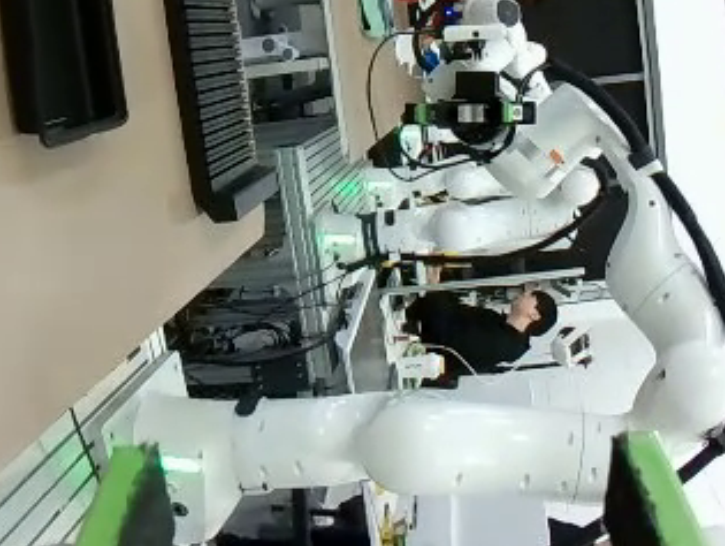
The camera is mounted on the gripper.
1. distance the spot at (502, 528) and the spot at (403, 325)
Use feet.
3.6 feet
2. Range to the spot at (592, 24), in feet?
16.5 feet
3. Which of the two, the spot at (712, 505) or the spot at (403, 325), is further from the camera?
the spot at (712, 505)
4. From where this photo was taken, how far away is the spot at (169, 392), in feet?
3.5 feet
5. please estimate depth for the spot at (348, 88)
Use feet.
6.4 feet
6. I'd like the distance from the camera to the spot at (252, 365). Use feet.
7.2 feet
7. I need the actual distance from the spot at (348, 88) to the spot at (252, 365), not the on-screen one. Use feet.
2.5 feet
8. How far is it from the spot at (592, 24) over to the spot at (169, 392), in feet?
15.3 feet
